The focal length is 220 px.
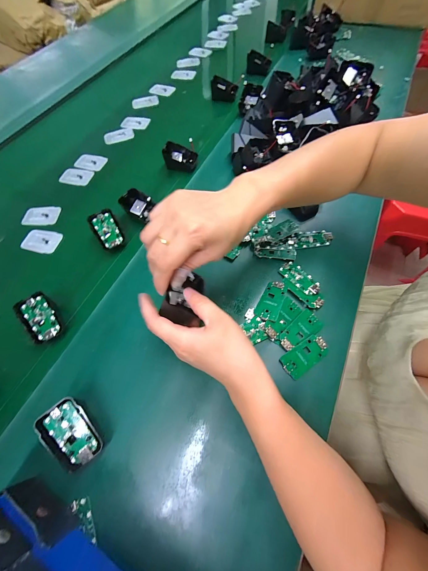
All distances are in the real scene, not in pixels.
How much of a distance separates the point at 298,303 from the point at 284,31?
94.0 cm

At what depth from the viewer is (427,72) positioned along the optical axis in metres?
0.964

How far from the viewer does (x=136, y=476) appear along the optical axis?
0.243 meters

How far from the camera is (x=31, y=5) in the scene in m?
1.177

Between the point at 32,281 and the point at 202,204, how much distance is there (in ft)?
1.368

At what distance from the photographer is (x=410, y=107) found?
41.40 inches

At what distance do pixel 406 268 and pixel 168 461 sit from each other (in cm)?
149.7

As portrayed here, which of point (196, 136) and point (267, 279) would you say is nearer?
point (267, 279)

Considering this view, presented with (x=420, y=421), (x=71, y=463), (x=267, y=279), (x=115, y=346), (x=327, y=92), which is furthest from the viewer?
(x=327, y=92)

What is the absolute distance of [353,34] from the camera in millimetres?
708

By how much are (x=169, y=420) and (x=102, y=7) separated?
8.029 ft

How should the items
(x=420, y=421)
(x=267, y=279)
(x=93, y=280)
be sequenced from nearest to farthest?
(x=420, y=421) < (x=267, y=279) < (x=93, y=280)

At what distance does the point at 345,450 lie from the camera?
0.274 m

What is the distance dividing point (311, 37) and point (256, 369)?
0.973m

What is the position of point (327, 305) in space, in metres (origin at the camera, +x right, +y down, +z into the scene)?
(0.162, 0.028, 0.319)

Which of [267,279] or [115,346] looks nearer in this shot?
[115,346]

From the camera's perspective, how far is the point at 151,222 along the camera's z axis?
219mm

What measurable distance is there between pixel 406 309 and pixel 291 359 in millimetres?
132

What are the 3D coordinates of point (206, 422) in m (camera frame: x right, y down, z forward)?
(-0.009, 0.161, 0.264)

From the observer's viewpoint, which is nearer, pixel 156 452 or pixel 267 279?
pixel 156 452

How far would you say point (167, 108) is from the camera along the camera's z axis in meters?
0.595

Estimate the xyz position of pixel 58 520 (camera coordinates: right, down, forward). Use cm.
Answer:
(-15.0, 22.8, 21.7)

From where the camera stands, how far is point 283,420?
0.189 meters
